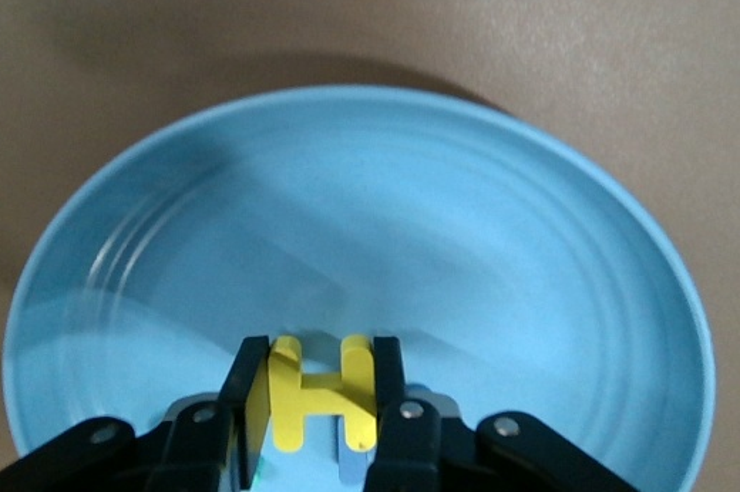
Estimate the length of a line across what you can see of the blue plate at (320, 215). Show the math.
True size ≈ 17.1 cm
Opposite edges: (32, 256), (701, 308)
Size in pixels = √((701 − 32)² + (308 − 256)²) = 671 px
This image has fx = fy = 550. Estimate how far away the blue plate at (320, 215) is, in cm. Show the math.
Depth = focal length × true size / size in pixels = 550 × 17.1 / 671 = 14.0 cm
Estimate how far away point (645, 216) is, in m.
0.131
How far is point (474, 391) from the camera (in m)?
0.166
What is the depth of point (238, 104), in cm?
12.6
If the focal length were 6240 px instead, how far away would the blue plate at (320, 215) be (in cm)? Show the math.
Depth = focal length × true size / size in pixels = 6240 × 17.1 / 671 = 159.0 cm
